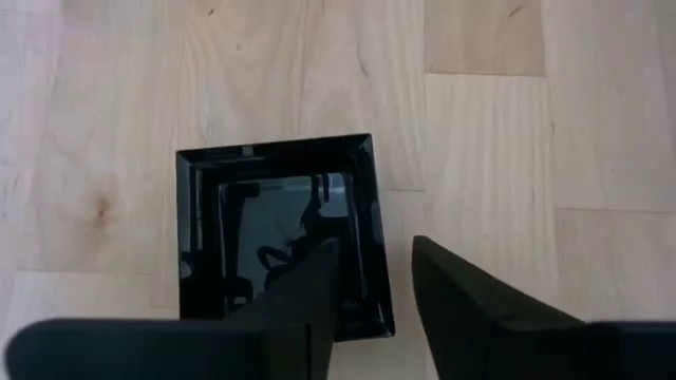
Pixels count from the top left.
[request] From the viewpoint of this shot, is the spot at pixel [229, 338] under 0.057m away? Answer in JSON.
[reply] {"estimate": true}
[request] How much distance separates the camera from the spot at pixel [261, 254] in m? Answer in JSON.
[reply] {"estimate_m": 0.105}
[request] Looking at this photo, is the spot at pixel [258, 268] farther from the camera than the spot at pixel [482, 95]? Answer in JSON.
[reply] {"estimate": false}
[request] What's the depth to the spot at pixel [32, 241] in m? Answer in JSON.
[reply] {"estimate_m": 0.116}
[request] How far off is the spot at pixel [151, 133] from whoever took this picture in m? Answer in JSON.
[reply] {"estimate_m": 0.124}
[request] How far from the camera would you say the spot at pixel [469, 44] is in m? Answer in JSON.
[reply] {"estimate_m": 0.133}
